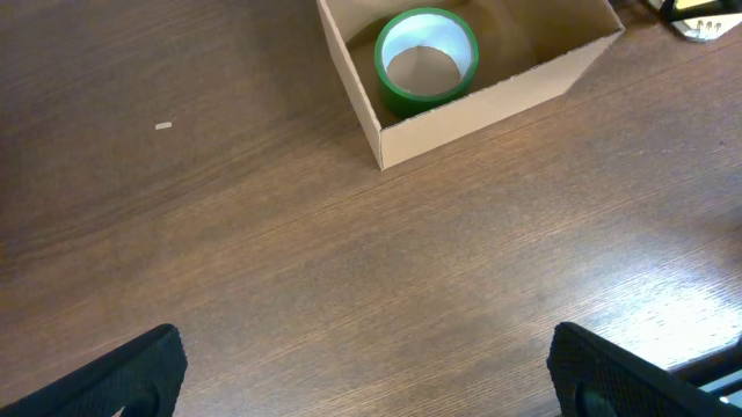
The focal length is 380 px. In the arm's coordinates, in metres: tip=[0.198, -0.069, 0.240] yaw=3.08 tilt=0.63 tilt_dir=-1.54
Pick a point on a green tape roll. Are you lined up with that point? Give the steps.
Green tape roll: at (426, 27)
Going straight down, the gripper lands at: (389, 294)
Gap right in the picture ≈ 0.034 m
Gap up in the picture ≈ 0.243 m
Picture right, in the arm's axes = (cos(yaw), sin(yaw)) = (cos(3.08), sin(3.08)) = (-0.998, 0.062)
Picture up, in the arm's axes = (-sin(yaw), cos(yaw)) = (-0.062, -0.998)
Move = gap right × picture right + gap up × picture up = 0.034 × (-0.998, 0.062) + 0.243 × (-0.062, -0.998) = (-0.049, -0.240) m
Target = tip + move = (0.198, -0.069) + (-0.049, -0.240) = (0.149, -0.309) m
Distance to move = √((-0.049)² + (-0.240)²) = 0.245 m
Lined up (within 0.02 m)? 0.245 ≥ 0.02, so no
